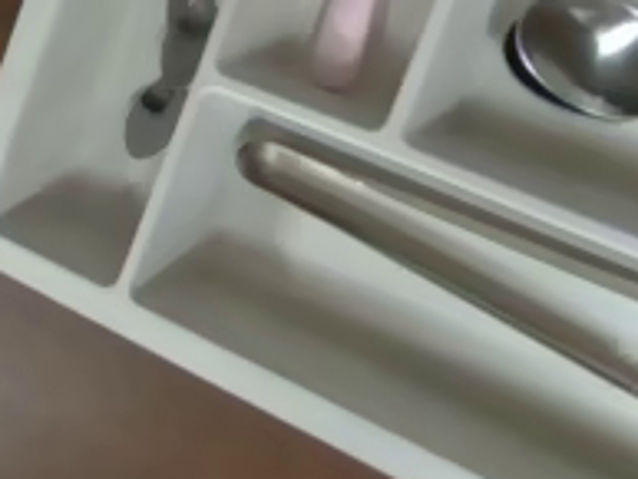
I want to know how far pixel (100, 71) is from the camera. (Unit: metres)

Approximately 0.490 m

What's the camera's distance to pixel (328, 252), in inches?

Approximately 18.3 in

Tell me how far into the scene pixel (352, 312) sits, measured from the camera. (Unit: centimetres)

Approximately 46.4 cm

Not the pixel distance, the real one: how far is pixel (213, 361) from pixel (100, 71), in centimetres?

Approximately 15.2 cm

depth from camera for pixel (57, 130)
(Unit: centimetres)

Approximately 48.2 cm

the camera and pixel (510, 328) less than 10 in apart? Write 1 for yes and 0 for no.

0

